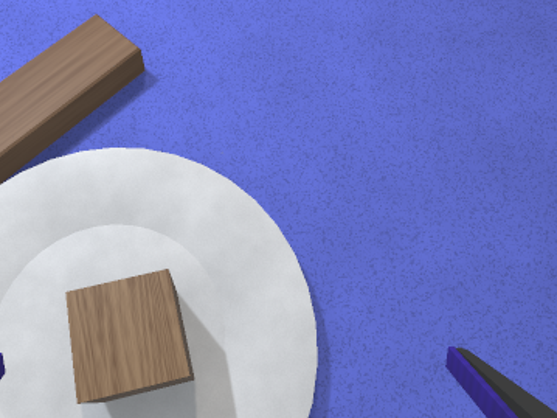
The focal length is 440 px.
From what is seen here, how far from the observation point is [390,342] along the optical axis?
266mm

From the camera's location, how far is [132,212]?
0.879 ft

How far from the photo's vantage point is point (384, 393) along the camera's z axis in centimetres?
25.5

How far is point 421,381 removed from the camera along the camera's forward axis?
0.26m

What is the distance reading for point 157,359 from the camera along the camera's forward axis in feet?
0.63

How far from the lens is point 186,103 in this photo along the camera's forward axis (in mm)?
313

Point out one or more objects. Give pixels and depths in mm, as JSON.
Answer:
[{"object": "block", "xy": [128, 337], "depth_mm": 194}]

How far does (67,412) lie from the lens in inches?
8.72

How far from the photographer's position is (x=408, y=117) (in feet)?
1.09
